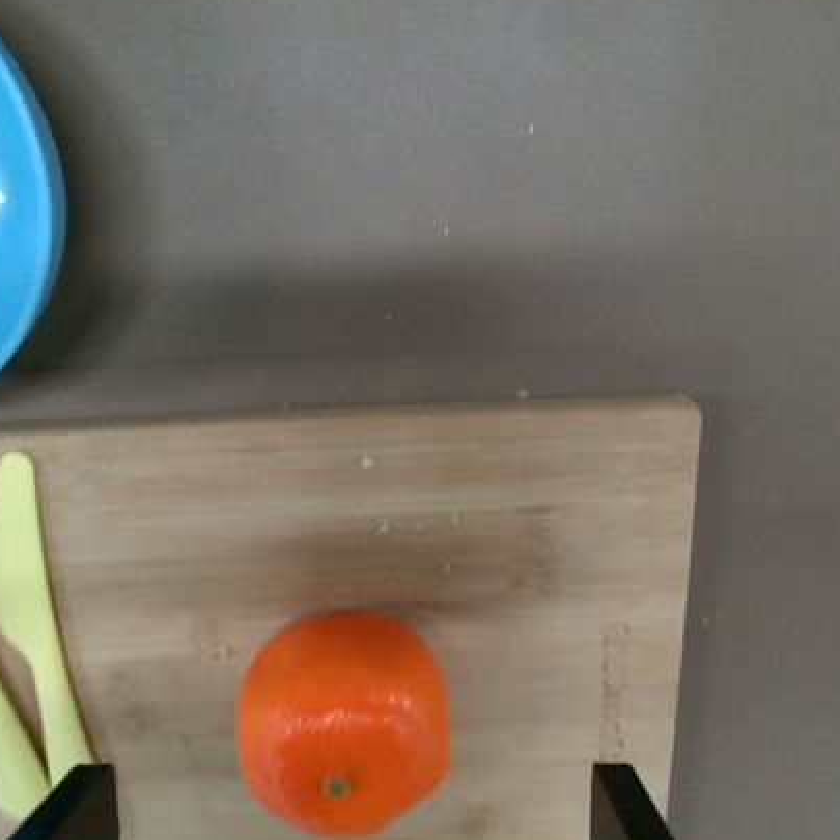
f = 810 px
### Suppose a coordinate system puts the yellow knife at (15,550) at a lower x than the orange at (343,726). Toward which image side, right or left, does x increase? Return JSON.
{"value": "right"}

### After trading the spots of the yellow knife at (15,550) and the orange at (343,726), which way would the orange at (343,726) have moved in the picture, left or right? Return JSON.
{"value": "left"}

